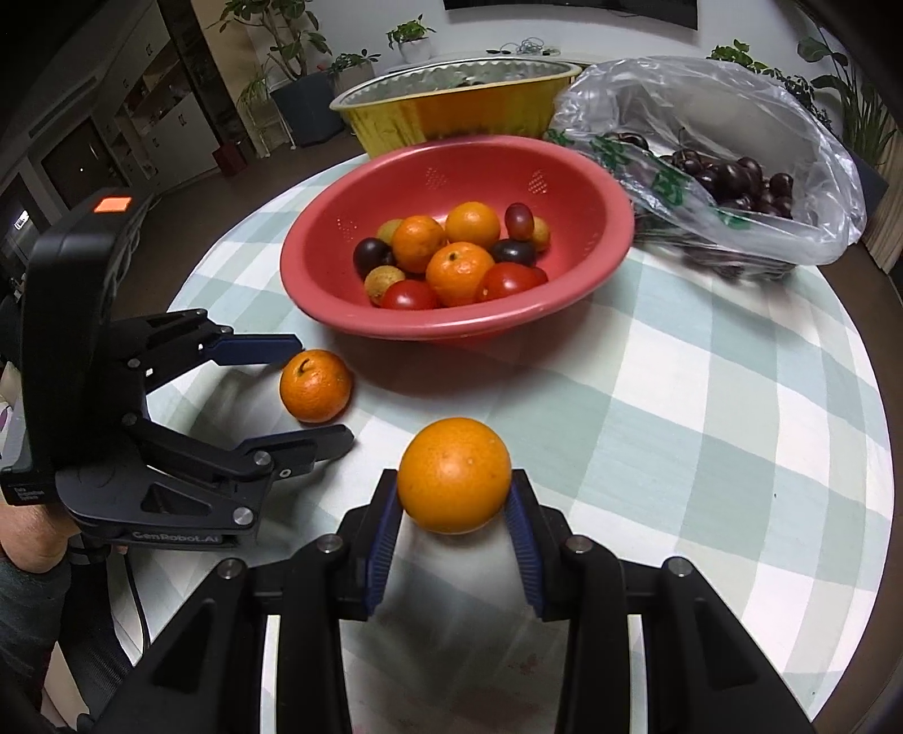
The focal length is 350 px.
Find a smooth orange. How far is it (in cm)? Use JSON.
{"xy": [454, 476], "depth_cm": 10.0}
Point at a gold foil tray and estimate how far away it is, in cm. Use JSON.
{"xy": [394, 127], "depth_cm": 21.6}
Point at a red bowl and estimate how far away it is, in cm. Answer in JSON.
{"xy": [361, 315], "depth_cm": 12.8}
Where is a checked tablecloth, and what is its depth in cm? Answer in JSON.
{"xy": [705, 428], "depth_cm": 13.9}
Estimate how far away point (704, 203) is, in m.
0.14
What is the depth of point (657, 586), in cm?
6.2
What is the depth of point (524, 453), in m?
0.15
